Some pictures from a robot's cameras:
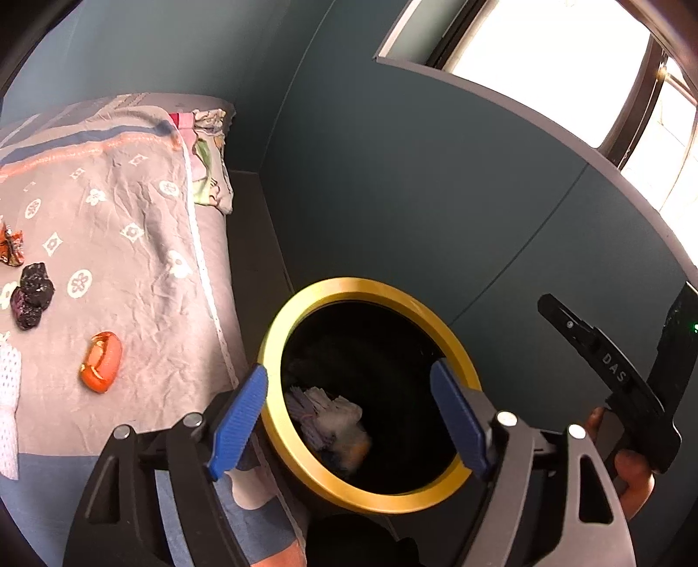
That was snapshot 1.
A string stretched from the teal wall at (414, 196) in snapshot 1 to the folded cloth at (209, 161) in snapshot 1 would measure 46.9 cm.
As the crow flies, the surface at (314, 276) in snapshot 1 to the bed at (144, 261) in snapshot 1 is 61.9 cm.
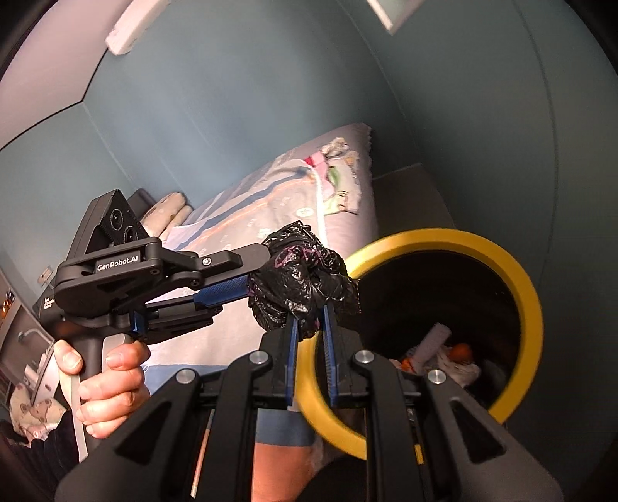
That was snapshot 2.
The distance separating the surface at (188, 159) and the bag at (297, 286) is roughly 226.1 cm.
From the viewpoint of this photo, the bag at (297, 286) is 12.9 cm away.
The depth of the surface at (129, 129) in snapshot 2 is 168.6 cm.
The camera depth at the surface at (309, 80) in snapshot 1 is 94.8 cm.
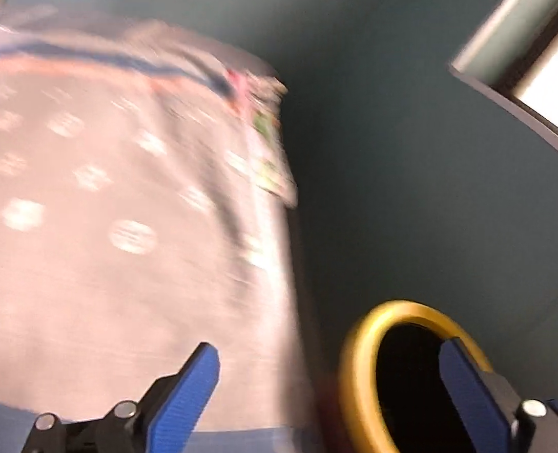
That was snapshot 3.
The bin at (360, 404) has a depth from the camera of 24.2 cm.
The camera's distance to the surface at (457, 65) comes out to 72.2 cm.
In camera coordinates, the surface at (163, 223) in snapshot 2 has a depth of 181.5 cm.
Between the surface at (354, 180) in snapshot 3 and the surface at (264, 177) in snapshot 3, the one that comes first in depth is the surface at (264, 177) in snapshot 3.
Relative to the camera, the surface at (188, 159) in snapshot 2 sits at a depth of 188.7 cm.
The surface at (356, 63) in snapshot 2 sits 117.0 cm from the camera.
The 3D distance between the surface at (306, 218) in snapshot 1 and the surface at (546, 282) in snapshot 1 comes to 80.6 cm.
